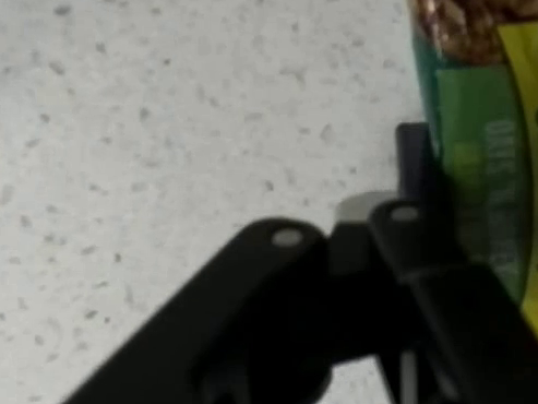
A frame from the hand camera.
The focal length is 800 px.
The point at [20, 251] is 0 mm above the countertop.
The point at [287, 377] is 72 mm above the countertop.
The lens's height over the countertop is 167 mm.
